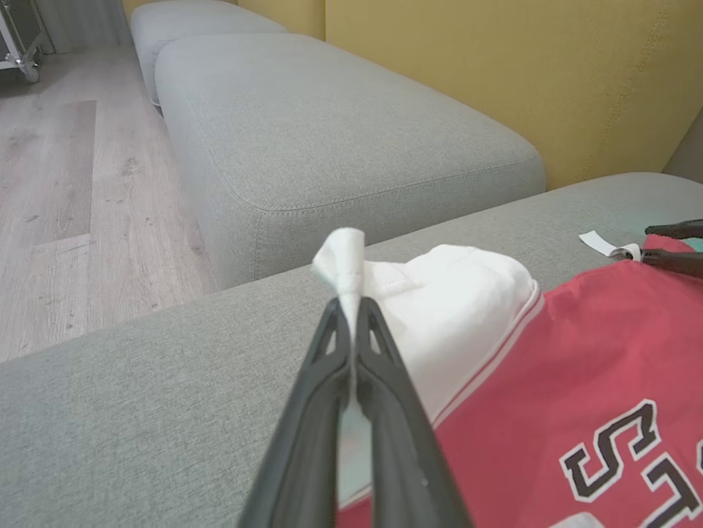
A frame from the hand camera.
Compare the depth of the yellow backrest @ 541,67 and point 387,53; which is closer to the camera? the yellow backrest @ 541,67
Give me the direct distance from the yellow backrest @ 541,67 to point 31,419. Roughly is fine. Spell it out. thirty-two inches
For this image, is the camera closer to point 31,419 or not, when compared with point 146,190? Yes or no? yes
Point 17,182 closer than 30 inches to the lens? Yes or no? no
Order point 67,231 and point 668,311 by distance to the camera: which is closest? point 668,311
